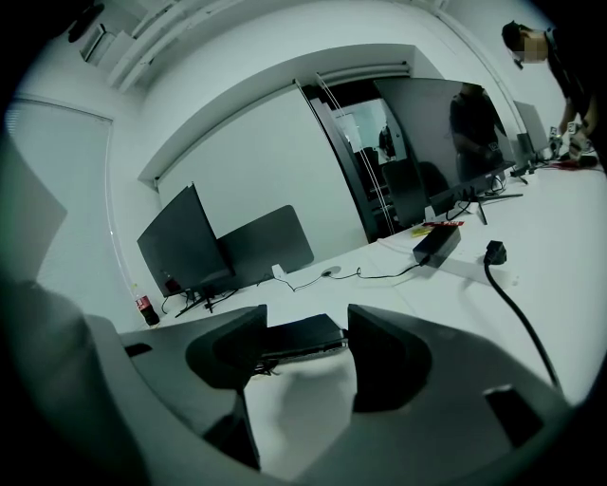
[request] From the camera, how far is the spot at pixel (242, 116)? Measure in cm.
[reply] Approximately 67.0 centimetres.
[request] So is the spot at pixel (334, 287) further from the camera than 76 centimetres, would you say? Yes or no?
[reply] No.
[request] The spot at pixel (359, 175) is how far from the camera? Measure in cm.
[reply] Approximately 75.8 centimetres.
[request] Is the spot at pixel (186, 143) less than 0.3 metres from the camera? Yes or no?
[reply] No.
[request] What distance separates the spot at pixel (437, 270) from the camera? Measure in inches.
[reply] It's about 8.5 inches away.
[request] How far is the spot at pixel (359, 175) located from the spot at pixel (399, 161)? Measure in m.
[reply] I get 0.341 metres.
